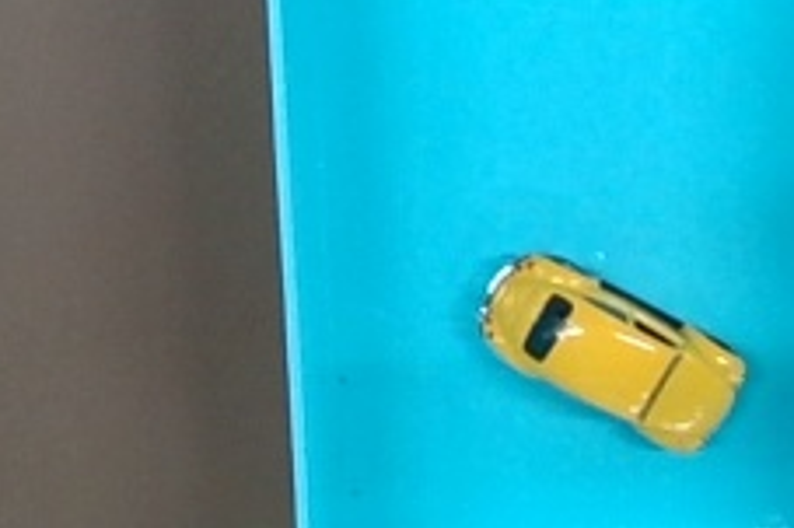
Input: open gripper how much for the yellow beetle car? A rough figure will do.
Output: 45 millimetres.
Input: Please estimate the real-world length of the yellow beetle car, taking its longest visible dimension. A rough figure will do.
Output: 104 millimetres.
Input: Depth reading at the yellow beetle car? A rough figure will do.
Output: 522 millimetres.
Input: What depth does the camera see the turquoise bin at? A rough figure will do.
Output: 541 millimetres.
